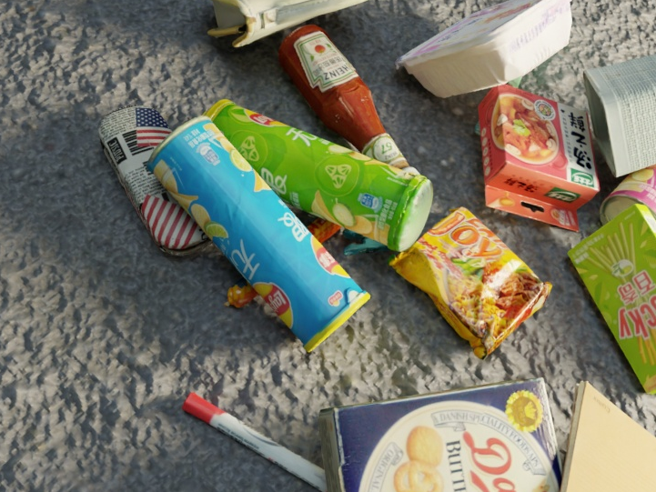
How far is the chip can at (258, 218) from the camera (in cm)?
70.8
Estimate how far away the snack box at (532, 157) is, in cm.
84.1
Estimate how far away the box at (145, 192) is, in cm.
77.0
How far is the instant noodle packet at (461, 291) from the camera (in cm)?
77.4
